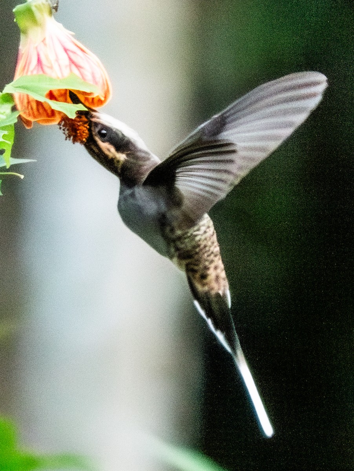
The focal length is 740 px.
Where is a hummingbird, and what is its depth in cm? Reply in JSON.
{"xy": [199, 187], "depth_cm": 20.3}
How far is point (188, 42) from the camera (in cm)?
25.2
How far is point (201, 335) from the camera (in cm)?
24.9
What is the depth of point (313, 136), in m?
0.23
